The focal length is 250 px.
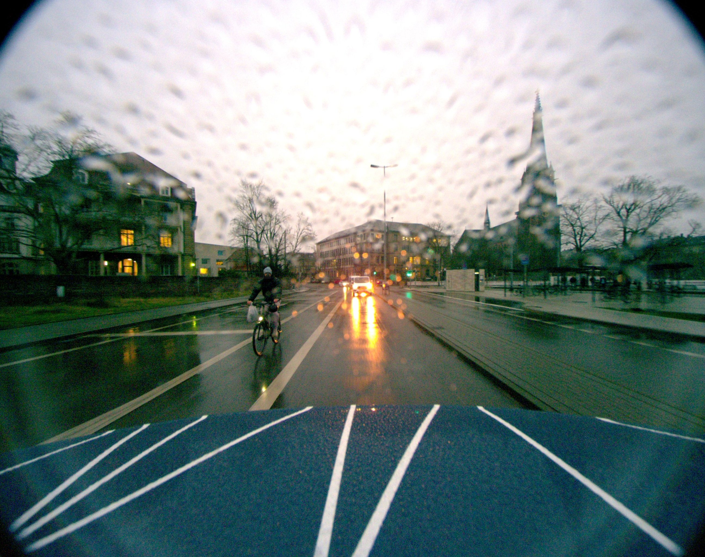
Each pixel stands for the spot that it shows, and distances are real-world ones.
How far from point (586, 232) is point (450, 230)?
31.4 meters

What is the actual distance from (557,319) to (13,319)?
22216 millimetres

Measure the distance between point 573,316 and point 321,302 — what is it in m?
15.1

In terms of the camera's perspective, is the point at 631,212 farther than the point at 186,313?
Yes

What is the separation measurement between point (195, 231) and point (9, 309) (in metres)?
47.1

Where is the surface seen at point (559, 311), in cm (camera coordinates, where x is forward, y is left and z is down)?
(1209, -1007, 147)

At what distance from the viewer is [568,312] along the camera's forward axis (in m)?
11.7

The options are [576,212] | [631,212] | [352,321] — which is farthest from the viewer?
[576,212]

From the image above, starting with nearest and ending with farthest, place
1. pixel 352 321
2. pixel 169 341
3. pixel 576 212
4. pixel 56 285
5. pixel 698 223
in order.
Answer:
1. pixel 169 341
2. pixel 352 321
3. pixel 56 285
4. pixel 698 223
5. pixel 576 212

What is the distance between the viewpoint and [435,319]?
9208 mm

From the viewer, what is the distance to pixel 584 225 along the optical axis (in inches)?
2068

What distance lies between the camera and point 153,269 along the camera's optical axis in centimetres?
4010

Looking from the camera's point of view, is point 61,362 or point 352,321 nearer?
point 61,362

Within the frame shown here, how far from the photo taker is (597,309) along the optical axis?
14.3 m

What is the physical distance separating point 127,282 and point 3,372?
30306mm

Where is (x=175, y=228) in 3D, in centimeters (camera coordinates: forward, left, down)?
(4159, 2990, -884)

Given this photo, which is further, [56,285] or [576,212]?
[576,212]

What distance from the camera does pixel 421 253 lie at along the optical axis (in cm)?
7918

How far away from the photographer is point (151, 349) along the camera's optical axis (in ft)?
22.4

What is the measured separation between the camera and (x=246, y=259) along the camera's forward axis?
75.3 meters

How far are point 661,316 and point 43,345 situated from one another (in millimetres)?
23010

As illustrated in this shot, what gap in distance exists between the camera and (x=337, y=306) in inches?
631

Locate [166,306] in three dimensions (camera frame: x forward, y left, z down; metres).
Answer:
(15.62, 11.84, 1.60)
